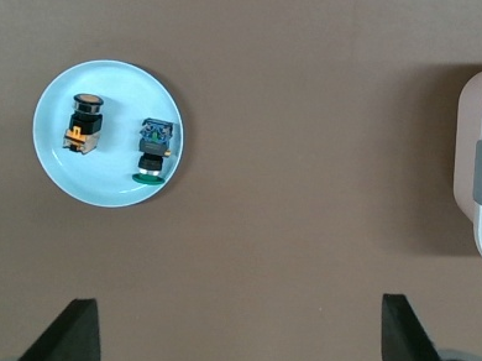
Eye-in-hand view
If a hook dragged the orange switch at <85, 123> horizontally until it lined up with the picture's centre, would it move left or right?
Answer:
right
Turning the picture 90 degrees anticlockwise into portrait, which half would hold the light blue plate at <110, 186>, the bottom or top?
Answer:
bottom
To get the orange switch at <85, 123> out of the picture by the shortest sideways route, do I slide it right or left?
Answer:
left
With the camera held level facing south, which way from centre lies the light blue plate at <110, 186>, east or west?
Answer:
east
